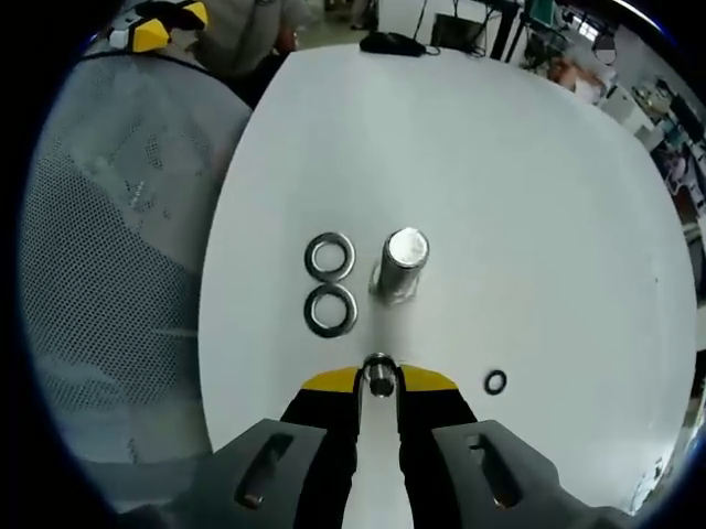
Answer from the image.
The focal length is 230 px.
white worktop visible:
YES
